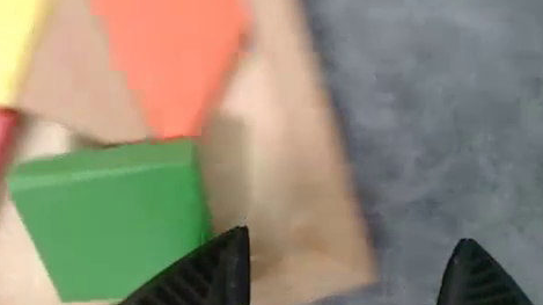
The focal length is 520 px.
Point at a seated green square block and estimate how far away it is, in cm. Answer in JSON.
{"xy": [109, 215], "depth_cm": 10.8}
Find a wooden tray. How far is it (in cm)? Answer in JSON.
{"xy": [277, 178], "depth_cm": 12.3}
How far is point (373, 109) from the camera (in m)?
0.120
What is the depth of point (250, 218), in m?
0.125
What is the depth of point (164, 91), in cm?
10.7
